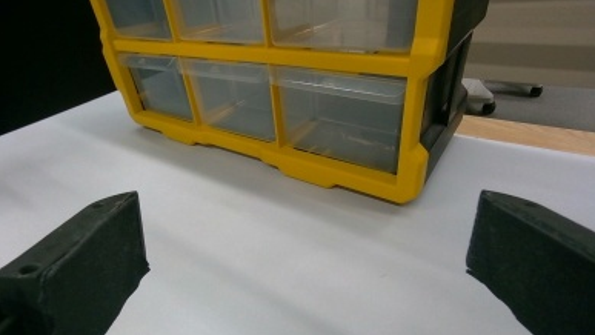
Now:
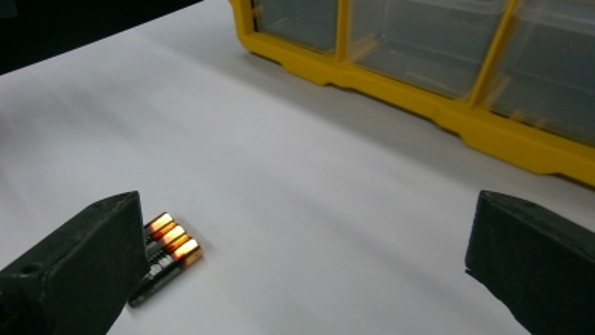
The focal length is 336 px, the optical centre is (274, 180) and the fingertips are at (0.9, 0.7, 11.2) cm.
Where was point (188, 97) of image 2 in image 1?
[83, 166]
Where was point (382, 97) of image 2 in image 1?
[229, 147]
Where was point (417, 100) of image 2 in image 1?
[247, 146]
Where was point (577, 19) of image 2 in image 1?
[301, 83]
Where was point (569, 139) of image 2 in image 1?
[340, 160]
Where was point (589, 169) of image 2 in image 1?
[349, 178]
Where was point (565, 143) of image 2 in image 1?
[336, 163]
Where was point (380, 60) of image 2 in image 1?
[231, 121]
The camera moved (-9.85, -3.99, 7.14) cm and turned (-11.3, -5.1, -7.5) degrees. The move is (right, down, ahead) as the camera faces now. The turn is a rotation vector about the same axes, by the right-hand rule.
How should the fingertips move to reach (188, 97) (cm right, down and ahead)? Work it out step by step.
In image 1: (83, 166)
Lens distortion: small
With the camera's turn undone = (83, 166) rotated by (11.3, 5.1, 7.5) degrees = (123, 78)
Parallax in x = 123 - 188 = -65 px
Pixels from centre = 123 - 274 = -151 px
Depth = (focal length * move right - pixels from centre * move ahead) / parallax = (336 * (-9.85) - (-151) * 7.14) / (-65) = (-3309.6 - (-1078.14)) / (-65) = -2231.46 / (-65) = 34.3 cm
Right of the camera ~ -8.9 cm
Down from the camera ~ -8.6 cm
Offset = (right, down, depth) - fingertips = (-8.9, -8.6, 34.3) - (0.9, 0.7, 11.2) = (-9.8, -9.3, 23.1) cm
Between the fingers? no
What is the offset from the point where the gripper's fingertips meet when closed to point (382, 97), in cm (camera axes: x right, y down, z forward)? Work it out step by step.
In image 1: (229, 147)
Lens distortion: small
With the camera's turn undone = (229, 147) rotated by (11.3, 5.1, 7.5) degrees = (267, 75)
Parallax in x = 267 - 382 = -115 px
Pixels from centre = 267 - 274 = -7 px
Depth = (focal length * move right - pixels from centre * move ahead) / parallax = (336 * (-9.85) - (-7) * 7.14) / (-115) = (-3309.6 - (-49.98)) / (-115) = -3259.62 / (-115) = 28.3 cm
Right of the camera = (x - centre x) * depth / focal length = (382 - 274) * 28.3 / 336 = 9.1 cm
Down from the camera = (y - centre y) * depth / focal length = (97 - 180) * 28.3 / 336 = -7.0 cm
Offset = (right, down, depth) - fingertips = (9.1, -7.0, 28.3) - (0.9, 0.7, 11.2) = (8.2, -7.7, 17.1) cm
Between the fingers? no
